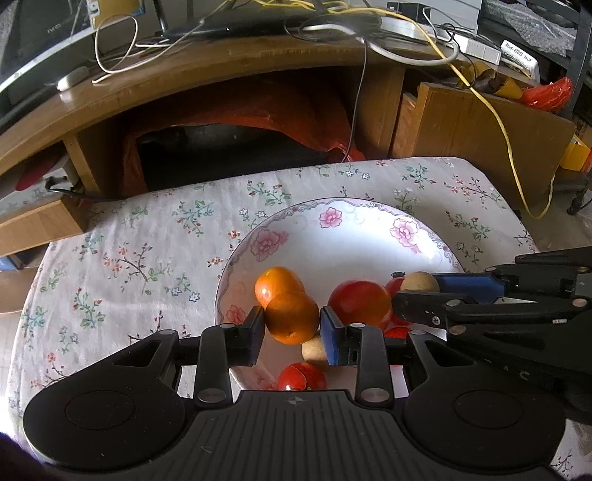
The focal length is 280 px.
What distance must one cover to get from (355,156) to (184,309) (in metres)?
0.299

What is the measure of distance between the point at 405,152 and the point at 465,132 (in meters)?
0.092

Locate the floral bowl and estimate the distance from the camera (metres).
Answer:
(332,225), 0.232 metres

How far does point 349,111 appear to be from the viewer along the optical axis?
451 millimetres

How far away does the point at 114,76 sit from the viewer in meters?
0.231

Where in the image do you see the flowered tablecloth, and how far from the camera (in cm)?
(129, 259), 23.7 cm

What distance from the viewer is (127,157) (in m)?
0.291

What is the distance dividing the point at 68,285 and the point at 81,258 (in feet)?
0.119

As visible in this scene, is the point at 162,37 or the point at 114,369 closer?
the point at 114,369

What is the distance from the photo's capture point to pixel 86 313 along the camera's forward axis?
0.644ft

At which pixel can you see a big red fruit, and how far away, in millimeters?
(360,305), 159 millimeters

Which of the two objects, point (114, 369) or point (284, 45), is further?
point (284, 45)

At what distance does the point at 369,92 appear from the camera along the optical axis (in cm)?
38.0

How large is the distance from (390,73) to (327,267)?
295mm

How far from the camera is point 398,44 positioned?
10.38 inches

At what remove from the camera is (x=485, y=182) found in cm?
28.6

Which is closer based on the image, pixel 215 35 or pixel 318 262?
pixel 318 262

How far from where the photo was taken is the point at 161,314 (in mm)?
204

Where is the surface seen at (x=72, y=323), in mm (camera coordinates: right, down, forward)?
(-207, 68, 187)

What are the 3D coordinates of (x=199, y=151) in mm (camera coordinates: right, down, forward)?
(-135, -137, 353)
